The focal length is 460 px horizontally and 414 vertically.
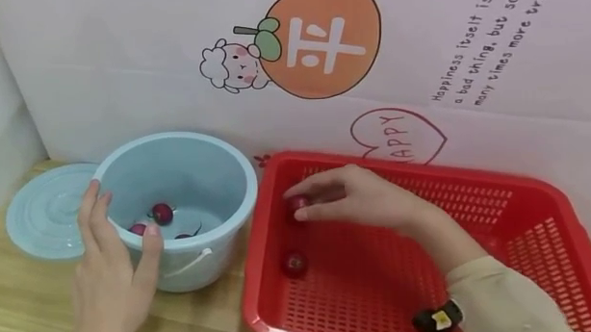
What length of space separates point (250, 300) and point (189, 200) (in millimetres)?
229

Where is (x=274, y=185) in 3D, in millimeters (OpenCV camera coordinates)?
(-28, 26, 586)

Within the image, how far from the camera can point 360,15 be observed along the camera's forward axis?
0.473 meters

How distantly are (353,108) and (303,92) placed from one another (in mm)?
63

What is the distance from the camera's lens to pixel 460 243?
479 millimetres

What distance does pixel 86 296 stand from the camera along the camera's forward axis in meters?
0.434

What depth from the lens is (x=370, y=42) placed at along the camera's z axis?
498 mm

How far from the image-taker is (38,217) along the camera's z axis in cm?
62.1

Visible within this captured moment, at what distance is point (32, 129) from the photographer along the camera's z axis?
675mm

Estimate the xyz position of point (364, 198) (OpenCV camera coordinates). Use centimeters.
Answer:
(6.8, 3.7, 51.7)

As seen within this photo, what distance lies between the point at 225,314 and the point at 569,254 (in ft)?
1.258

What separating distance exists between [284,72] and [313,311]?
12.59 inches

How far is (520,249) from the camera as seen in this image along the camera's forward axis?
65.5cm

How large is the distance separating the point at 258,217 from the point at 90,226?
0.630ft

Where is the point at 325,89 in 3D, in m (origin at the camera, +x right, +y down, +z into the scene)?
(0.034, -0.101, 0.553)

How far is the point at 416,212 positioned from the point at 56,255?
45.4cm

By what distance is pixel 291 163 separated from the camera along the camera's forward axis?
2.079 feet

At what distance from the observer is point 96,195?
0.478 meters
